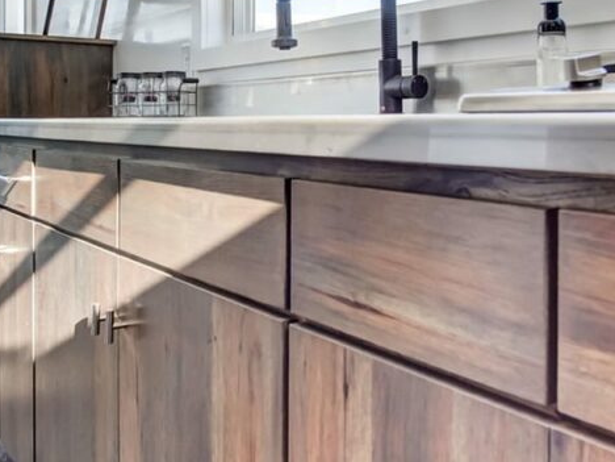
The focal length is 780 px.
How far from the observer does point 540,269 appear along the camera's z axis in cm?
56

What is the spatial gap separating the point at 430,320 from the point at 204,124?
43cm

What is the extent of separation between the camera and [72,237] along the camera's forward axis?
1.48m

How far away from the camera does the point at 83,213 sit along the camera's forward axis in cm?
143

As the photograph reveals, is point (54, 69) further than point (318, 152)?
Yes

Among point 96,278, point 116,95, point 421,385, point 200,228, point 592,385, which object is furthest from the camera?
point 116,95

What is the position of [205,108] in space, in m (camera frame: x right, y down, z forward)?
(-0.30, -0.36, 2.32)

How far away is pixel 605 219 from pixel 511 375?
145 mm

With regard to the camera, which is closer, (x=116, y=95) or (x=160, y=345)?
(x=160, y=345)

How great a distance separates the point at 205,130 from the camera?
959 millimetres

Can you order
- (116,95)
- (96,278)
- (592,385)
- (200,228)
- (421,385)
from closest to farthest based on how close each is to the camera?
(592,385) → (421,385) → (200,228) → (96,278) → (116,95)

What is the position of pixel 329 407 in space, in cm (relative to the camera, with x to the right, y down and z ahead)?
(2, 18, 80)

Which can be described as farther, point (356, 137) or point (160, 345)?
point (160, 345)

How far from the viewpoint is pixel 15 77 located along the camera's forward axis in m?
2.59

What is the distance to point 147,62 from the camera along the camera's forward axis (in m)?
2.69

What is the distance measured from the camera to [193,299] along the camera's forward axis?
104 cm

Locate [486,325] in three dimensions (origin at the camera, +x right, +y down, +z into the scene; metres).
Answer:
(0.14, 0.07, 0.61)

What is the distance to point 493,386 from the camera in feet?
2.00

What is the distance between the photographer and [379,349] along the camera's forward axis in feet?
2.40

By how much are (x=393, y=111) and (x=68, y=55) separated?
1.70 m

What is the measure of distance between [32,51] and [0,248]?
944mm

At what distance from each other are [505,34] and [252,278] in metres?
0.69

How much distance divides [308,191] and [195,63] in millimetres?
1613
